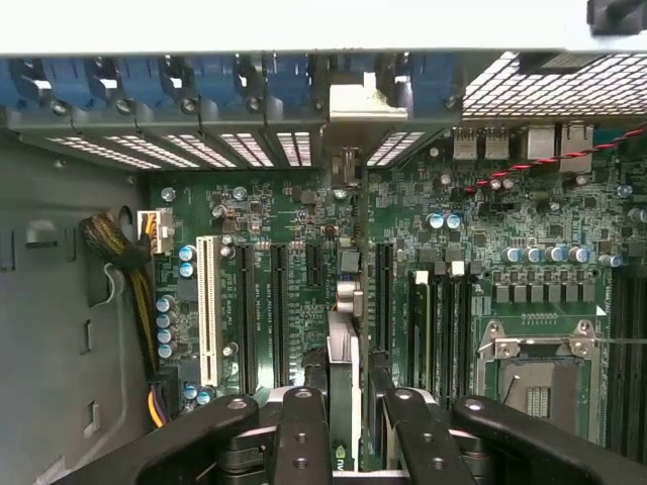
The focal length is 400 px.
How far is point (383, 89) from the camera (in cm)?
12.2
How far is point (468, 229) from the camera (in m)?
0.236
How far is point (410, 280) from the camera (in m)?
0.236
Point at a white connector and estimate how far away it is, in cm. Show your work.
Location: (163, 234)
Edges: (156, 209), (156, 253)
Apparent span = 253 - 209 = 44 px
True span ≈ 2.3 cm
Distance = focal length × true span / apparent span = 400 × 2.3 / 44 = 20.9 cm
